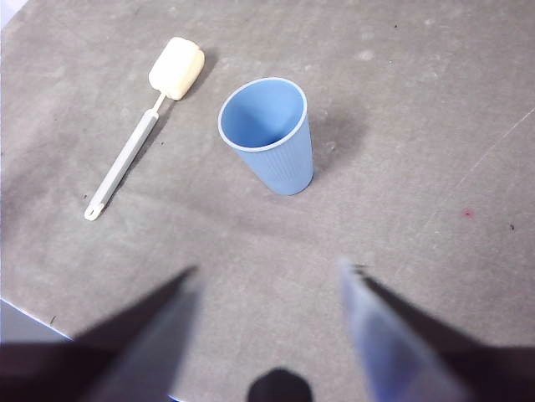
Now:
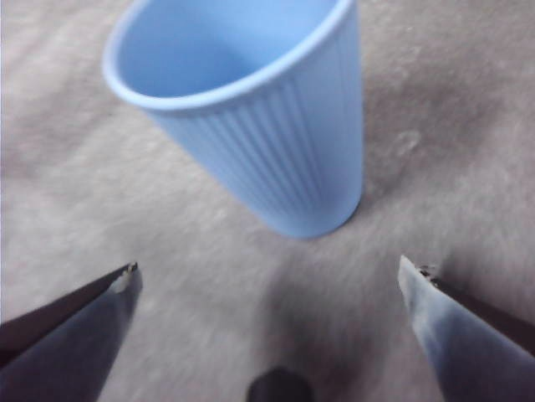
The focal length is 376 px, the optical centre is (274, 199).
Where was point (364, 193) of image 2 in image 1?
[314, 172]
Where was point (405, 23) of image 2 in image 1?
[323, 84]
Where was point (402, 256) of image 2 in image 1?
[332, 195]
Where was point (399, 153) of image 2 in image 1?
[327, 152]
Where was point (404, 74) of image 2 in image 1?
[325, 113]
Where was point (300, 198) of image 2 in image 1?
[293, 175]
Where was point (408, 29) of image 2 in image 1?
[325, 88]
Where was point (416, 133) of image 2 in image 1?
[333, 142]
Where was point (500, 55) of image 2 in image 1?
[366, 102]
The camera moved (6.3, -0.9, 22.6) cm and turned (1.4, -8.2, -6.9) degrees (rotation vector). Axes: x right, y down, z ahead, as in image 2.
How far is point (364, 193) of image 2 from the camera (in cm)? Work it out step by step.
Same point in image 1: (314, 172)
Lens distortion: small
With the camera's turn undone = (314, 172) rotated by (-1.4, 8.2, 6.9) degrees = (372, 189)
Shift in x = 372 - 364 = 8 px, too small to triangulate
Depth: about 18.7 cm
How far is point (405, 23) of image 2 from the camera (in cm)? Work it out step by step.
Same point in image 1: (323, 84)
Lens distortion: small
With the camera's turn undone = (323, 84) rotated by (-1.4, 8.2, 6.9) degrees = (392, 101)
Shift in y = 101 - 23 = 78 px
Pixels from centre = 101 - 199 = -98 px
Depth = (focal length * move down - pixels from centre * move ahead) / shift = (376 * (-0.9) - (-98) * 22.6) / 78 = (-338.4 - (-2214.8)) / 78 = 1876.4 / 78 = 24.1 cm
